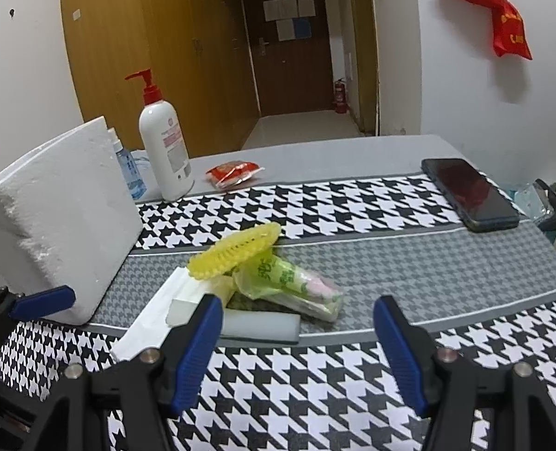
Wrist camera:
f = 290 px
The pump bottle at (165, 147) vs the houndstooth cloth at (342, 401): is the first one farther from the camera? (Y/N)
Y.
Depth reading at the red packet at (232, 172)?
~39.0 centimeters.
How far is point (135, 326) from me, looking through this camera?
~21.3 centimeters.
Depth to point (269, 396), please.
~16.0 centimeters.
What distance separates the black phone at (469, 193) from the camera?
~28.0 centimeters.
Which of the foam strip at (262, 327) or point (120, 118) is the shorter distance from the camera?
The foam strip at (262, 327).
How far does the red packet at (232, 172) sit from the houndstooth cloth at (342, 401)?
~32.0 centimeters.
